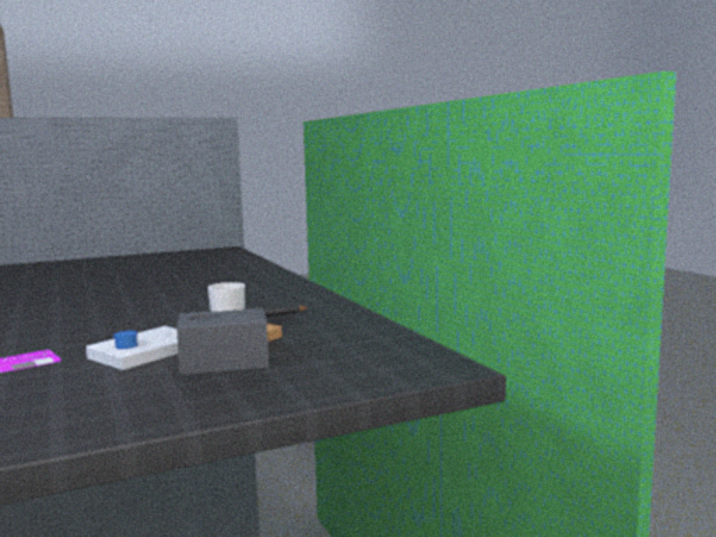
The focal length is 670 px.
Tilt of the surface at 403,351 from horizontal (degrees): 0
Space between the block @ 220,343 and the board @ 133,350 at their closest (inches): 0.6
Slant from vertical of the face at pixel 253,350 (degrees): 0
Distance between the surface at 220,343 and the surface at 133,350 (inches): 4.5
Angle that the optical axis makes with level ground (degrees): 10
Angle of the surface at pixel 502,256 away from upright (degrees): 0
